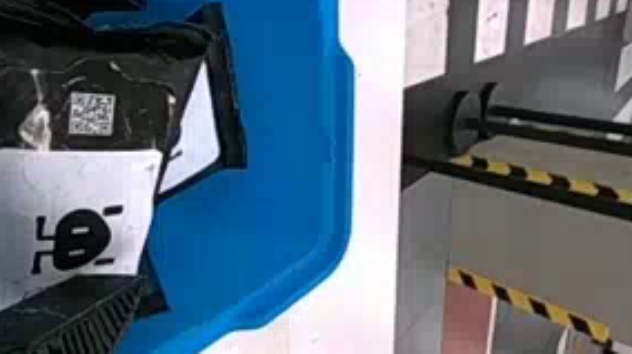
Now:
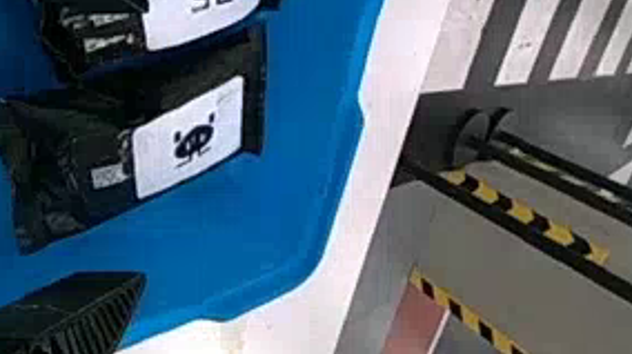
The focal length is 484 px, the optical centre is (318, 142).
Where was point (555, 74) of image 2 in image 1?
[529, 38]
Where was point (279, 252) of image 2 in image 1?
[302, 241]
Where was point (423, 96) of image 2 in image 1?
[408, 90]
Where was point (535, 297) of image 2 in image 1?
[576, 258]
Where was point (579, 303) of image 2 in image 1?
[623, 252]
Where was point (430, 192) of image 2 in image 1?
[443, 180]
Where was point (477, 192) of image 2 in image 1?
[489, 168]
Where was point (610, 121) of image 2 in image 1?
[596, 69]
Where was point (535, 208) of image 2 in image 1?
[550, 170]
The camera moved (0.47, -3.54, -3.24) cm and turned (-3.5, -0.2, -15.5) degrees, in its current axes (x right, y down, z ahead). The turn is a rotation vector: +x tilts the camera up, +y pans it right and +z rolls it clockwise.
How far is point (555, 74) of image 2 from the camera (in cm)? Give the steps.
In image 1: (529, 38)
Lens distortion: small
Corrected for the turn = (529, 38) rotated by (3.5, 0.2, 15.5) degrees = (558, 68)
Shift in y = 68 − 74 = -6 px, too small to triangulate
Depth ≈ 299.1 cm
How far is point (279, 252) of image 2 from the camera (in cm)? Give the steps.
In image 1: (302, 241)
Lens distortion: small
Corrected for the turn = (302, 241) rotated by (3.5, 0.2, 15.5) degrees = (282, 203)
Shift in y = 203 − 252 = -49 px
Pixels from centre = 203 − 142 = 61 px
Depth = (focal length × move down − pixels from centre × move ahead) / shift = (484 × (-3.54) − 61 × (-3.24)) / (-49) = (-1713.36 − (-197.64)) / (-49) = -1515.72 / (-49) = 30.9 cm
